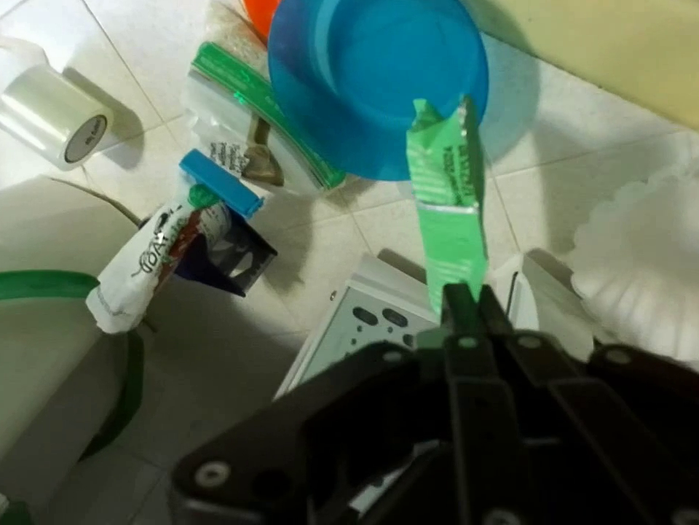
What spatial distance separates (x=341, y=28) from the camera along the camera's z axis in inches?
12.33

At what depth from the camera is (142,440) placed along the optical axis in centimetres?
58.4

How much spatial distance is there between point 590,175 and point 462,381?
10.24 inches

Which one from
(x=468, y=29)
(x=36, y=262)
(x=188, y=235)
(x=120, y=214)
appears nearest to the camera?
(x=468, y=29)

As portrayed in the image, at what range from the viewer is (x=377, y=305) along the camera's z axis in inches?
14.02

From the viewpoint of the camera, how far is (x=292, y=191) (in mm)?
337

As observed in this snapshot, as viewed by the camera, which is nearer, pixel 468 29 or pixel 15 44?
pixel 468 29

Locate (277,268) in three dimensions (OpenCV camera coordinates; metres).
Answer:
(-0.061, 0.005, 0.460)

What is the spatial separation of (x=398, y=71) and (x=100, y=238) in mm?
275

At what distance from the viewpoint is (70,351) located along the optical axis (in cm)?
39.9

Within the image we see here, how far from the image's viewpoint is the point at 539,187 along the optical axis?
334mm

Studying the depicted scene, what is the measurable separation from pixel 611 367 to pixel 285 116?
243 mm

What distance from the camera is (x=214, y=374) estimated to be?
0.597 m

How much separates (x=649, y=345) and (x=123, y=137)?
0.405 m

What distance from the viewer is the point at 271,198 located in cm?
41.4

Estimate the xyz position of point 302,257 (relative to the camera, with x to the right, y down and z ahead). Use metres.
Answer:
(-0.038, -0.004, 0.442)

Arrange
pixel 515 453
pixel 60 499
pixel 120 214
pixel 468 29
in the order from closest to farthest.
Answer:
pixel 515 453, pixel 468 29, pixel 120 214, pixel 60 499

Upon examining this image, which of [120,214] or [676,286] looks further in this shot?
[120,214]

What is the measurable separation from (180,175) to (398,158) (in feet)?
0.438

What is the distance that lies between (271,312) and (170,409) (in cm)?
21.1

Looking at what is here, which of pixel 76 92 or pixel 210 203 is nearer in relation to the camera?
pixel 210 203

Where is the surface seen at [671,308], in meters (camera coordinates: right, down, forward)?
(0.209, 0.030, 0.339)

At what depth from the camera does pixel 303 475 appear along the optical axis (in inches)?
3.48
